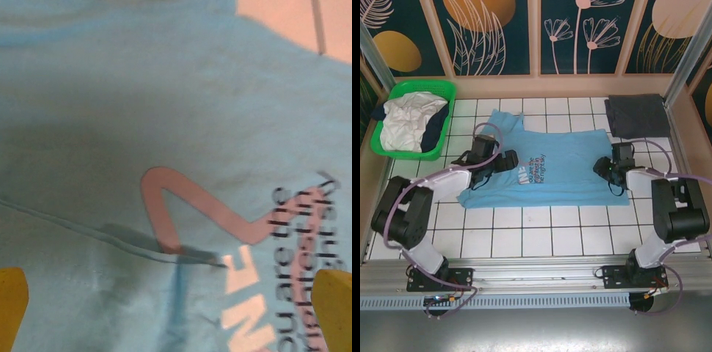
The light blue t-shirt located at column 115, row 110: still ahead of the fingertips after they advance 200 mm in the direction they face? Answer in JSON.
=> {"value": false}
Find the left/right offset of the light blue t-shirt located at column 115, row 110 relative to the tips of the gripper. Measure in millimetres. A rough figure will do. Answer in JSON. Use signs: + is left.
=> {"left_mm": 32}
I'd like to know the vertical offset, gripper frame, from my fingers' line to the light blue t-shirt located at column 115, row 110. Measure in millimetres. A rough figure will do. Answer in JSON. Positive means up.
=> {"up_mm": 31}
